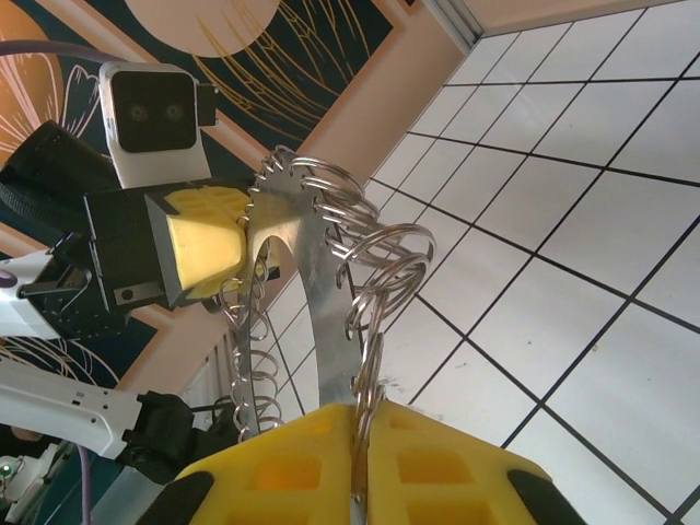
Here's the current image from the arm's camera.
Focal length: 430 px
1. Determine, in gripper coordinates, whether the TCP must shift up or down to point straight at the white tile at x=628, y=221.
You'd move down.
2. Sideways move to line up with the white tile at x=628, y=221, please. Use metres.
Probably 0.222 m right.
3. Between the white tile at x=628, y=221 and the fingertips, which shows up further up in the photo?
The white tile at x=628, y=221 is further up in the photo.
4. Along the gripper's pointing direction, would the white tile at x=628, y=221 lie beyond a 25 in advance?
no
